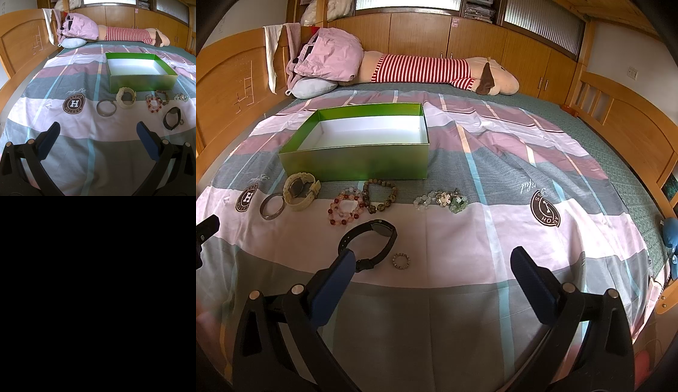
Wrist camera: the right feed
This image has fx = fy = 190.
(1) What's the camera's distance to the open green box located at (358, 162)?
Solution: 277 mm
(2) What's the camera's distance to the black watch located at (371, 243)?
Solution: 232 mm
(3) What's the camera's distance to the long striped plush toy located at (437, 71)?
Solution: 831 mm
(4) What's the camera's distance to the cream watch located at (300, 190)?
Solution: 275 mm
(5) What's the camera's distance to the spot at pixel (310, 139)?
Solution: 352 mm
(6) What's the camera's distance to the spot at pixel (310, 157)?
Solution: 252 mm
